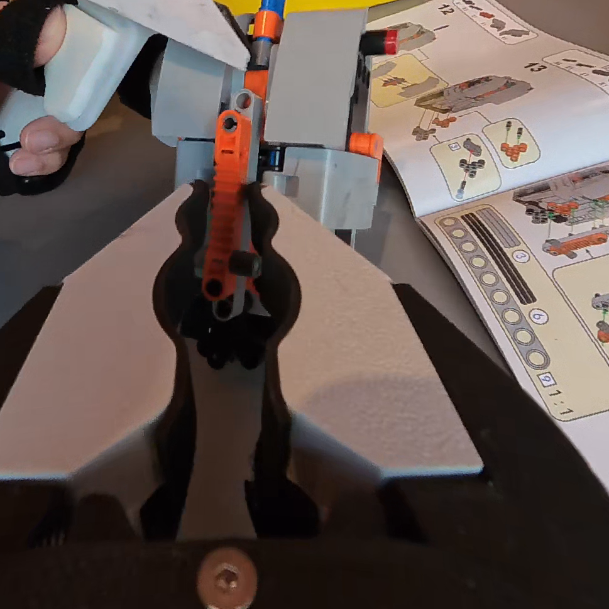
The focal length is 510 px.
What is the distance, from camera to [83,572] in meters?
0.053

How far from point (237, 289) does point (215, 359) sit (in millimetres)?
30

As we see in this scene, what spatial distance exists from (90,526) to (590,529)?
0.057 m

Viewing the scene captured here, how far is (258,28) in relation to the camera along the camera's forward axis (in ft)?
0.468

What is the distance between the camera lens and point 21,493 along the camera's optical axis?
2.44 inches

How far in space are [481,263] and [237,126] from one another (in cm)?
11.7

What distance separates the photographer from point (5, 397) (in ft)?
0.233

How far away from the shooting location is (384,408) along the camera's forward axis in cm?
7.7

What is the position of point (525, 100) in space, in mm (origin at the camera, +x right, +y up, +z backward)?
(104, 100, -247)

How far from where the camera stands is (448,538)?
65 millimetres

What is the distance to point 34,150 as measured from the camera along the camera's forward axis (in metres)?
0.202

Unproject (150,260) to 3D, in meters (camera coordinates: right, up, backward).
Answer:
(-0.031, 0.009, -0.098)

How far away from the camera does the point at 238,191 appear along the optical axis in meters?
0.140

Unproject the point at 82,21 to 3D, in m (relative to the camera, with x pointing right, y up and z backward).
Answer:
(-0.074, 0.095, -0.150)

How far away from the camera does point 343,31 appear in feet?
0.454
